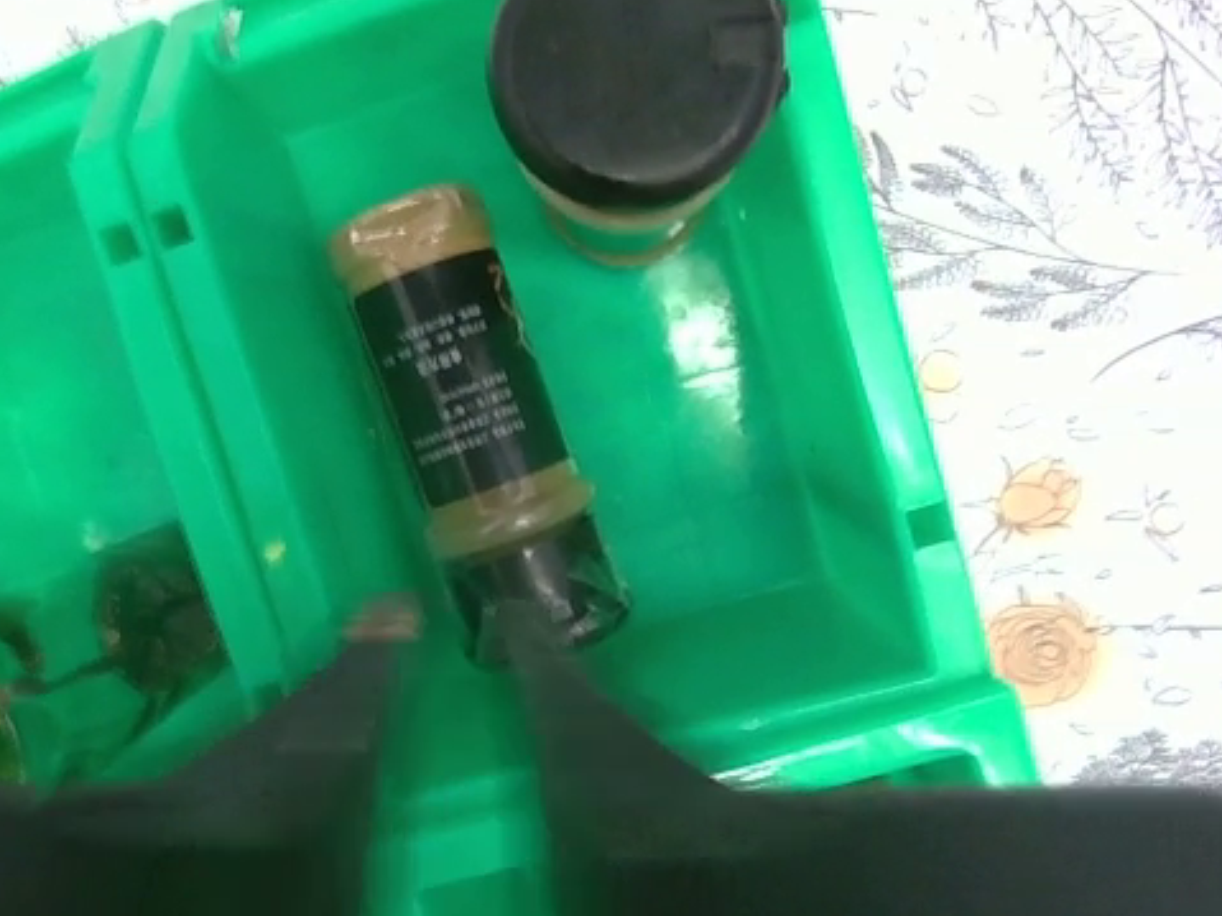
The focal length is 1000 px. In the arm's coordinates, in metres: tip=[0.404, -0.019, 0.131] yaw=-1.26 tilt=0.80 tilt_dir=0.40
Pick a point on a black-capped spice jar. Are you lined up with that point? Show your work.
Black-capped spice jar: at (419, 266)
Spot straight below the gripper: (488, 556)
Error right in the image ≈ -0.015 m
Error up in the image ≈ 0.062 m
Image right, in the arm's axes = (cos(yaw), sin(yaw)) = (cos(-1.26), sin(-1.26)) = (0.306, -0.952)
Image up, in the arm's axes = (-sin(yaw), cos(yaw)) = (0.952, 0.306)
Move = error right * image right + error up * image up = -0.015 * (0.306, -0.952) + 0.062 * (0.952, 0.306) = (0.054, 0.033) m
Target = tip + move = (0.404, -0.019) + (0.054, 0.033) = (0.458, 0.014) m
Length of the move = sqrt(0.054^2 + 0.033^2) = 0.063 m
Lined up (within 0.02 m)? 0.063 >= 0.02, so no
